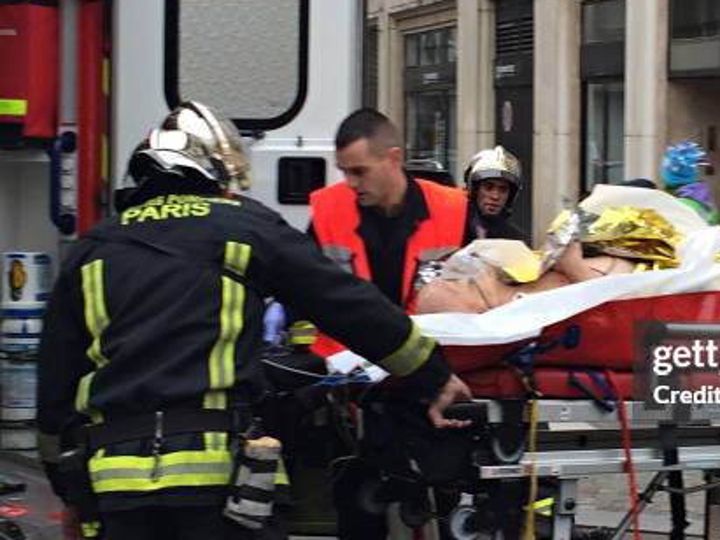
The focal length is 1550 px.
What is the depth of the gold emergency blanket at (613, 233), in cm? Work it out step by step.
Opposite edges: (548, 235), (681, 238)
Real size: about 37.2 cm
Size in pixels = sqrt((681 - 548)^2 + (238 - 235)^2) = 133 px
Distance from the camera = focal length * real size / size in pixels = 1550 * 37.2 / 133 = 433.5 cm
